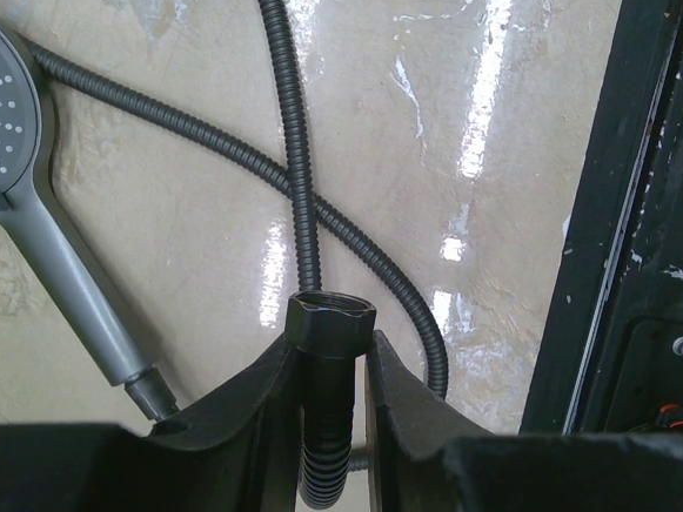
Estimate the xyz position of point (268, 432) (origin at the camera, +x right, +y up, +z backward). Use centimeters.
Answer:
(-1.3, -3.2, -8.3)

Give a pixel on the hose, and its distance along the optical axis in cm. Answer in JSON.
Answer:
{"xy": [286, 107], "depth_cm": 26.3}

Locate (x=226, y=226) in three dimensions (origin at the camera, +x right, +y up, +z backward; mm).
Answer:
(-72, 19, -292)

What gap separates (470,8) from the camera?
0.260 m

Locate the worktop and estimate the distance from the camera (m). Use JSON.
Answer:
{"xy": [448, 119], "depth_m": 0.274}

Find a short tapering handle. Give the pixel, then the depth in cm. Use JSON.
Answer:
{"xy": [82, 288], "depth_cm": 27.6}

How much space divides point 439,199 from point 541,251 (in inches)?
2.96

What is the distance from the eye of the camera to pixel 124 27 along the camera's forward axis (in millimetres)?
269

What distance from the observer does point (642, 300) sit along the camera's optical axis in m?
0.289

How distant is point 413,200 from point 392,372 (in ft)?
0.639

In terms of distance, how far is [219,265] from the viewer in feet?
0.975

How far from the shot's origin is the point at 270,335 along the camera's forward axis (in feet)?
1.004

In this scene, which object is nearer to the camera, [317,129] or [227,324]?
[317,129]

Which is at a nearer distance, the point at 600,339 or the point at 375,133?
the point at 375,133

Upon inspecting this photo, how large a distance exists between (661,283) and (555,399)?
10.4 cm

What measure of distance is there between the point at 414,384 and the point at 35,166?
26.8 cm

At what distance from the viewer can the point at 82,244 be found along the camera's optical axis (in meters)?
0.284

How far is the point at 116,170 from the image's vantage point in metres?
0.287

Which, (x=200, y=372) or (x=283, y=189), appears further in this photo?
(x=200, y=372)

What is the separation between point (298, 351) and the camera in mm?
122
